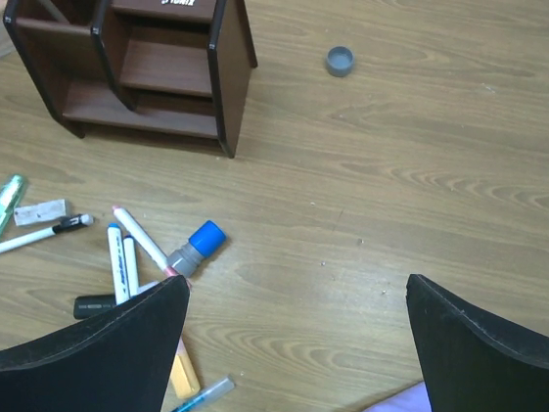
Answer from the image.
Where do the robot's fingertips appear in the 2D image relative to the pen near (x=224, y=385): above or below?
Above.

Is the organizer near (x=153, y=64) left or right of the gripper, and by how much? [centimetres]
left 14.4

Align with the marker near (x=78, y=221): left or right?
left

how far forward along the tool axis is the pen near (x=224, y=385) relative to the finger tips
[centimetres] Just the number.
5.0

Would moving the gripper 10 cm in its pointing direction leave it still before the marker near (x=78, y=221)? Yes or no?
Yes.

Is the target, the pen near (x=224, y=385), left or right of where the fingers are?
left

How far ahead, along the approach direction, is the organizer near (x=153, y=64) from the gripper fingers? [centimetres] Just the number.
28.2

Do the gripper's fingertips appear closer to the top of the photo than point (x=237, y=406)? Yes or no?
Yes.

